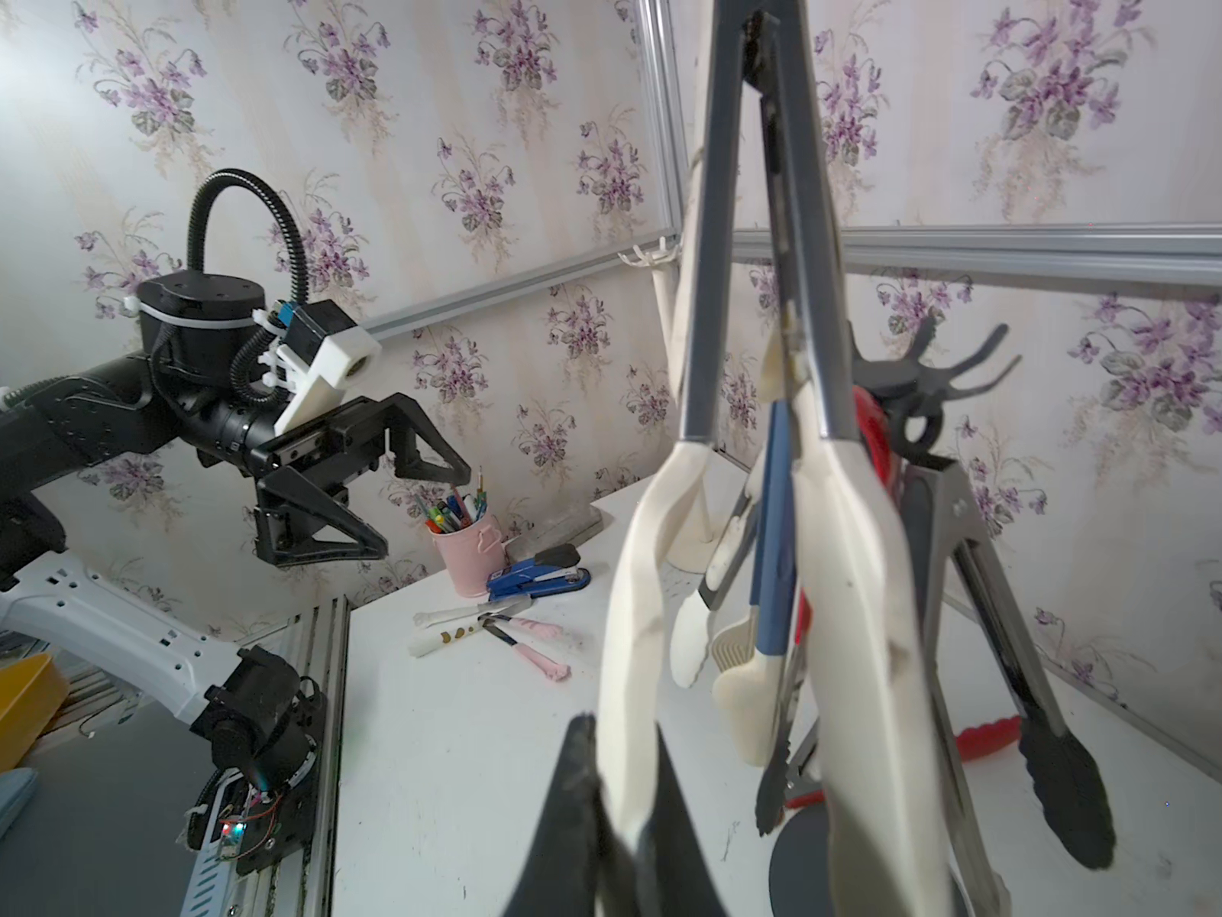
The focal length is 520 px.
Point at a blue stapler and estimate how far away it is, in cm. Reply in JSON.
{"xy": [549, 575], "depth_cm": 79.3}
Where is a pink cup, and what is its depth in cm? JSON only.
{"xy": [473, 549], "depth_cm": 76.8}
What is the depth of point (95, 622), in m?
0.463
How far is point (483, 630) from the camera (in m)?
0.740
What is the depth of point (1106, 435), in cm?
46.6
